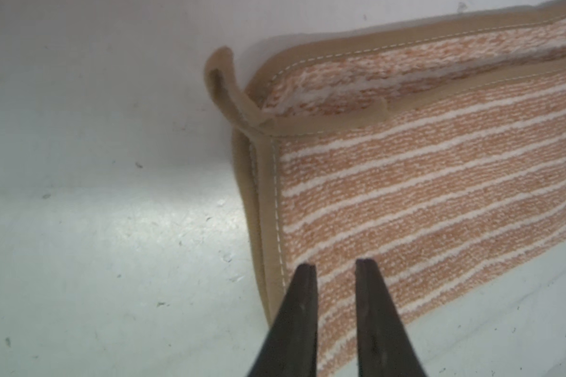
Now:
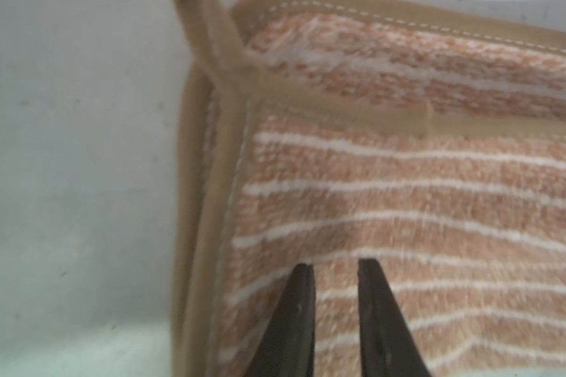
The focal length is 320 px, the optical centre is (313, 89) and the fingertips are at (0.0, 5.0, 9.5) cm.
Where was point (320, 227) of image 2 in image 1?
[343, 207]
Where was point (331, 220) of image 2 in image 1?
[349, 199]
